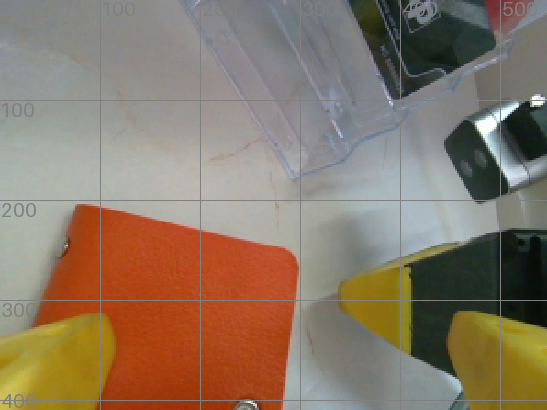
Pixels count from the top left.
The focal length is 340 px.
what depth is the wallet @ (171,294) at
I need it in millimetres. 101 millimetres
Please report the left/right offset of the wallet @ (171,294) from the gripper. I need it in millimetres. Left 33 millimetres
